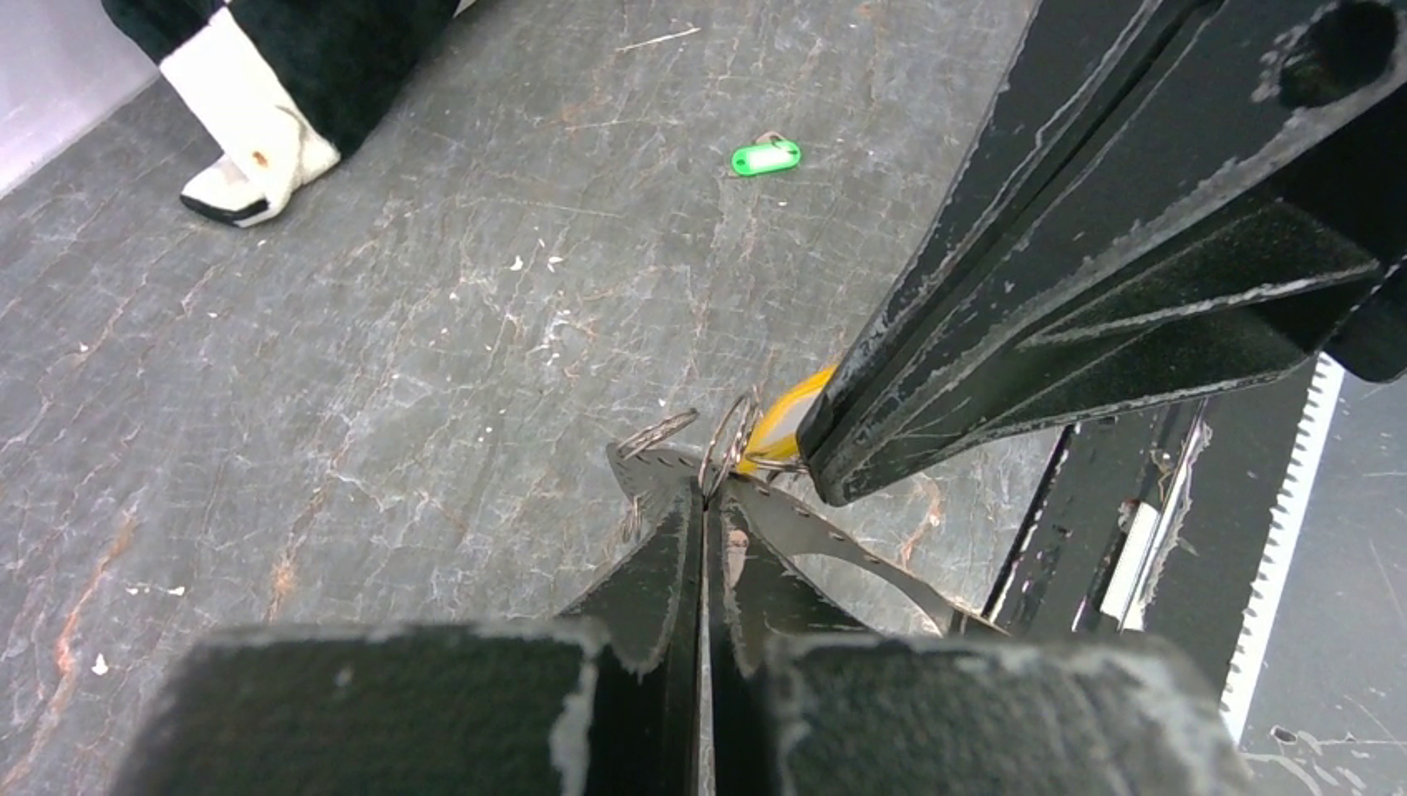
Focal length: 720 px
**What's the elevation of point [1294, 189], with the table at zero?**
12.3 inches.

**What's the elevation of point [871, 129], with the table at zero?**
0.0 inches.

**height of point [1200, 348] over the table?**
11.3 inches.

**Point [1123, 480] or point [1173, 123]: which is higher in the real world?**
Point [1173, 123].

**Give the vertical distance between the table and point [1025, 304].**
12.4 inches.

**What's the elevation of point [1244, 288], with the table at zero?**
12.1 inches.

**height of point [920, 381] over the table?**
11.9 inches.

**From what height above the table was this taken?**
15.3 inches.

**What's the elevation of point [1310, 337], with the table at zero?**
11.6 inches.

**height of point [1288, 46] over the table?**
13.4 inches.

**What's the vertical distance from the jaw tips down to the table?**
9.7 inches.

